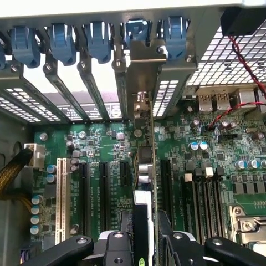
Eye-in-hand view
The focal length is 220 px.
Seen from the camera, the green motherboard at (99, 138) lies at a depth of 229 millimeters.
Seen from the camera, point (205, 88) lies at a depth of 208 millimeters.
Seen from the camera, point (237, 196) lies at a depth of 217 millimeters.
Seen from the camera, point (94, 75) lies at a depth of 134 millimeters.
